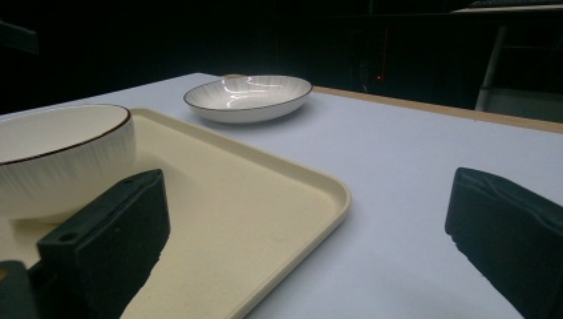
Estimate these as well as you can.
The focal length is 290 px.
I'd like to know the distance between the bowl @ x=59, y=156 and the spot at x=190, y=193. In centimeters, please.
9.2 centimeters
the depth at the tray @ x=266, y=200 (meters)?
0.222 meters
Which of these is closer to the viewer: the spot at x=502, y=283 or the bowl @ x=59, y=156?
The spot at x=502, y=283
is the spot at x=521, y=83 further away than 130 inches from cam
No
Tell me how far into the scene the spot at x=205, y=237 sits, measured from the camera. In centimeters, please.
19.0 centimeters
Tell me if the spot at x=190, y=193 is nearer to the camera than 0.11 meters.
No
